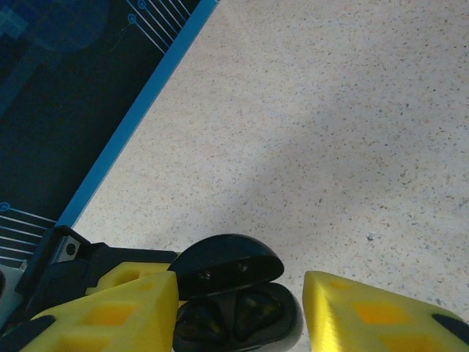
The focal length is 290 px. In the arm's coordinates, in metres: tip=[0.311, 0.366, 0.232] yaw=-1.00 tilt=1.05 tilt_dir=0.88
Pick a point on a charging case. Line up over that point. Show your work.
Charging case: pixel (229, 265)
Going straight down, the gripper lands at: (253, 289)
Error right in the picture ≈ -0.004 m
Error up in the picture ≈ 0.006 m
Picture right, in the arm's axes = (cos(yaw), sin(yaw)) = (cos(-1.00), sin(-1.00)) = (0.540, -0.841)
Picture up, in the arm's axes = (-sin(yaw), cos(yaw)) = (0.841, 0.540)
Move = error right × picture right + error up × picture up = -0.004 × (0.540, -0.841) + 0.006 × (0.841, 0.540) = (0.003, 0.007) m
Target = tip + move = (0.311, 0.366) + (0.003, 0.007) = (0.314, 0.373) m
Distance to move = √(0.003² + 0.007²) = 0.008 m
Lined up to begin with (within 0.02 m)? 0.008 < 0.02, so yes
